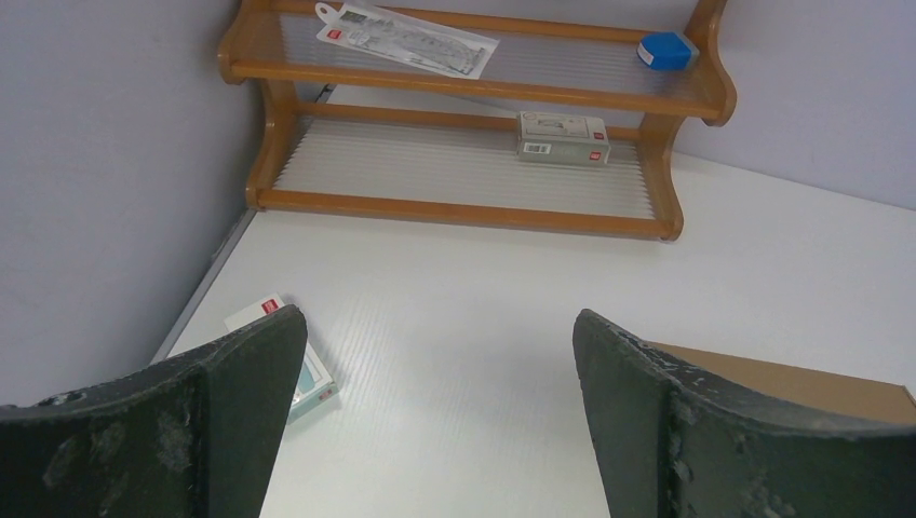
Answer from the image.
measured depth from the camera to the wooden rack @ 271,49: 0.457m
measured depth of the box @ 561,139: 0.573m
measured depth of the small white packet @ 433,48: 0.479m
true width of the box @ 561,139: 0.061m
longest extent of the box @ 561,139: 0.111m
